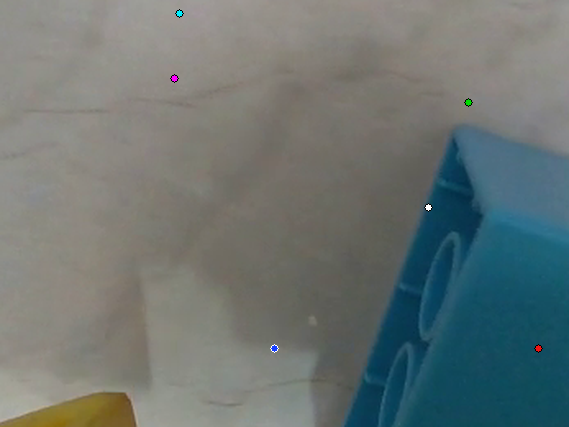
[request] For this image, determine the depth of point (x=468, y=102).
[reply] 81 millimeters
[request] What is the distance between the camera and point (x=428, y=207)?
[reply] 80 millimeters
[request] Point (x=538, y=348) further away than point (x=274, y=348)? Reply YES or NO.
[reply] NO
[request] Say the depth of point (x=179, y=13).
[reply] 83 millimeters
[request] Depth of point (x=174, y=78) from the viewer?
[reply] 86 millimeters
